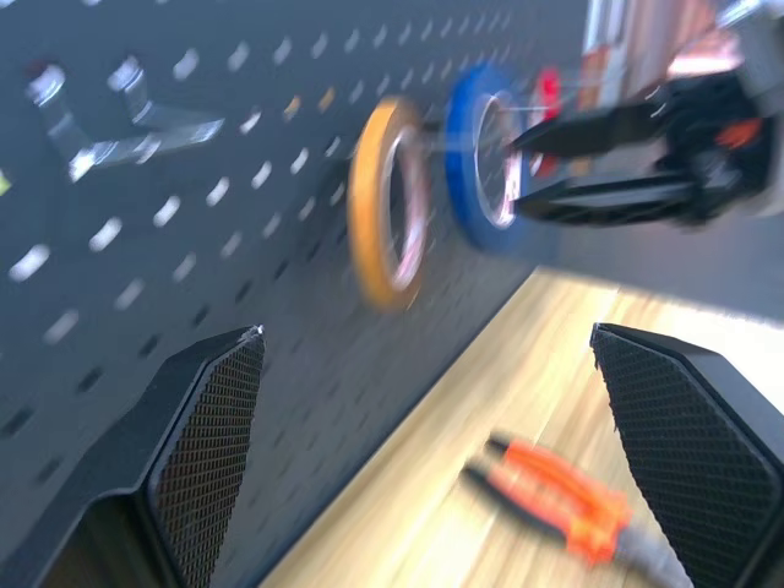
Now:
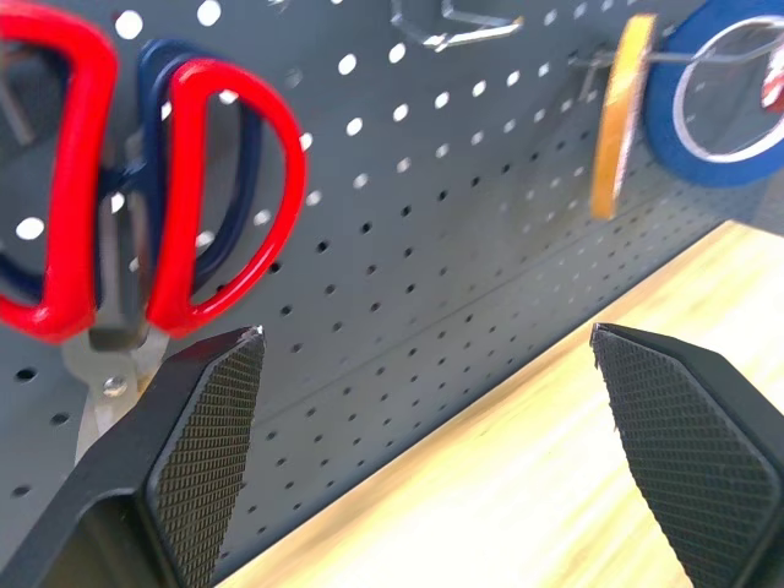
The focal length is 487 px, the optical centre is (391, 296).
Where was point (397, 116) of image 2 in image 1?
[98, 243]
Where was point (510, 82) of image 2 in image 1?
[259, 179]
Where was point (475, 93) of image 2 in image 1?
[213, 197]
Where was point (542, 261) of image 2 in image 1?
[353, 356]
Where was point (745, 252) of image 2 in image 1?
[553, 299]
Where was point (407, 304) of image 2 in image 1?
hidden
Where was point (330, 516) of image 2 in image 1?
out of view
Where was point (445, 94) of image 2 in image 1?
[166, 205]
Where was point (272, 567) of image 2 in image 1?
out of view
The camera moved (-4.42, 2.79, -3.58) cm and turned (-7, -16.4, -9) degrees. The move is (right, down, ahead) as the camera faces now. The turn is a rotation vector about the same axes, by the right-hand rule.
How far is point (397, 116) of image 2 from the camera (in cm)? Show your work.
Same point in image 1: (98, 243)
Lens distortion: small
With the camera's turn undone = (98, 243) rotated by (7, 16.4, 9) degrees = (274, 160)
Parallax in x = 274 - 397 = -123 px
Pixels from centre = 274 - 391 = -117 px
Depth = (focal length · move right - pixels from centre · move ahead) / parallax = (487 · (-4.42) - (-117) · (-3.58)) / (-123) = (-2152.54 - 418.86) / (-123) = -2571.4 / (-123) = 20.9 cm
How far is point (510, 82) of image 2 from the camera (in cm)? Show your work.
Same point in image 1: (259, 179)
Lens distortion: small
With the camera's turn undone = (259, 179) rotated by (7, 16.4, 9) degrees = (423, 110)
Parallax in x = 423 - 510 = -87 px
Pixels from centre = 423 - 391 = 32 px
Depth = (focal length · move right - pixels from centre · move ahead) / parallax = (487 · (-4.42) - 32 · (-3.58)) / (-87) = (-2152.54 - (-114.56)) / (-87) = -2037.98 / (-87) = 23.4 cm
